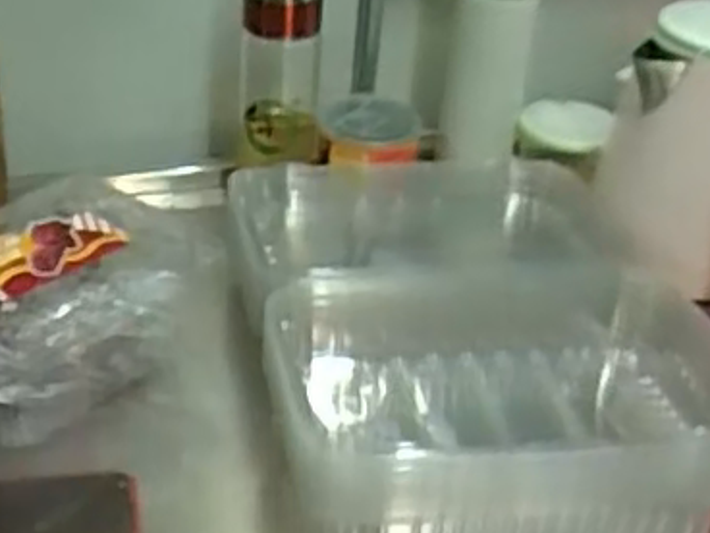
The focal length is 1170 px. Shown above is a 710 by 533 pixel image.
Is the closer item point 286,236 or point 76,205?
point 76,205

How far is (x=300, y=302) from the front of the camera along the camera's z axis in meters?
0.762

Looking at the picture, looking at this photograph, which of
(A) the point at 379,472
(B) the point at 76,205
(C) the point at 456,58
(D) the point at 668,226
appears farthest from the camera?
(C) the point at 456,58

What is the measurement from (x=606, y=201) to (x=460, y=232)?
0.114 m

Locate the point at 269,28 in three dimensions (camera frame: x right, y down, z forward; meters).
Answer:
(-0.067, -0.187, 0.917)

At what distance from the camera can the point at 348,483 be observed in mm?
622

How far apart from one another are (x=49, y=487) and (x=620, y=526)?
338 mm

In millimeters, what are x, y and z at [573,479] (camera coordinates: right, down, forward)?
(114, 112, 638)

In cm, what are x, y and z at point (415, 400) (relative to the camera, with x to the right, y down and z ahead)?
(4.0, 8.9, 79.4)

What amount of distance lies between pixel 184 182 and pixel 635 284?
411 mm

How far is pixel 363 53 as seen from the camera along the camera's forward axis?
3.505 feet

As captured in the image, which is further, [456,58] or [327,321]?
[456,58]

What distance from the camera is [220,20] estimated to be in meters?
1.021

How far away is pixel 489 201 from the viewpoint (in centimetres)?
94.5

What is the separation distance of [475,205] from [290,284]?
0.242 metres

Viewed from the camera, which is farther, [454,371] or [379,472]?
[454,371]

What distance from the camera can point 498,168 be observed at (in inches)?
37.14

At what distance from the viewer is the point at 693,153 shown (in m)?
0.894

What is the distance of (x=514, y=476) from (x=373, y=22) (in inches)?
21.63

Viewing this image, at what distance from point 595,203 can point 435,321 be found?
195 mm

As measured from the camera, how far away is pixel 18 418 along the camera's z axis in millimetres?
763

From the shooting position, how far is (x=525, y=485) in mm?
634

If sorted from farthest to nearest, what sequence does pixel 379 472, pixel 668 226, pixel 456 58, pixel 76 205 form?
pixel 456 58
pixel 668 226
pixel 76 205
pixel 379 472
